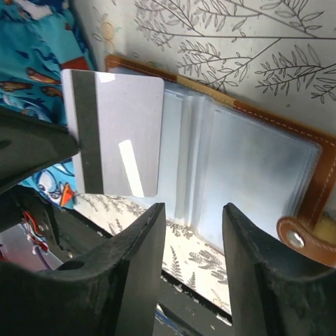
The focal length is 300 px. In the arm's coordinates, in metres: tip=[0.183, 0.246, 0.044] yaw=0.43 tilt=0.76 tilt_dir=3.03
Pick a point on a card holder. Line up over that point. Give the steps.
Card holder: pixel (266, 168)
Going straight down, the gripper lands at: (227, 183)
Error right in the image ≈ 0.021 m
Error up in the image ≈ 0.017 m
Image right, in the arm's axes = (cos(yaw), sin(yaw)) = (cos(0.43), sin(0.43)) = (0.909, 0.417)
Image up, in the arm's axes = (-sin(yaw), cos(yaw)) = (-0.417, 0.909)
Move = error right × image right + error up × image up = 0.021 × (0.909, 0.417) + 0.017 × (-0.417, 0.909) = (0.012, 0.024) m
Goal = tip + move = (0.183, 0.246) + (0.012, 0.024) = (0.195, 0.270) m
Length of the move = √(0.012² + 0.024²) = 0.027 m
Lined up before the move (within 0.02 m)? 0.027 ≥ 0.02, so no
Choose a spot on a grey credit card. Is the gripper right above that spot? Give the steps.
Grey credit card: pixel (122, 140)
Going straight down, the gripper lands at: (227, 183)
Error right in the image ≈ -0.064 m
Error up in the image ≈ 0.016 m
Image right, in the arm's axes = (cos(yaw), sin(yaw)) = (cos(0.43), sin(0.43)) = (0.909, 0.417)
Image up, in the arm's axes = (-sin(yaw), cos(yaw)) = (-0.417, 0.909)
Move = error right × image right + error up × image up = -0.064 × (0.909, 0.417) + 0.016 × (-0.417, 0.909) = (-0.065, -0.012) m
Goal = tip + move = (0.183, 0.246) + (-0.065, -0.012) = (0.118, 0.234) m
Length of the move = √((-0.065)² + (-0.012)²) = 0.066 m
Lined up (within 0.02 m)? 0.066 ≥ 0.02, so no
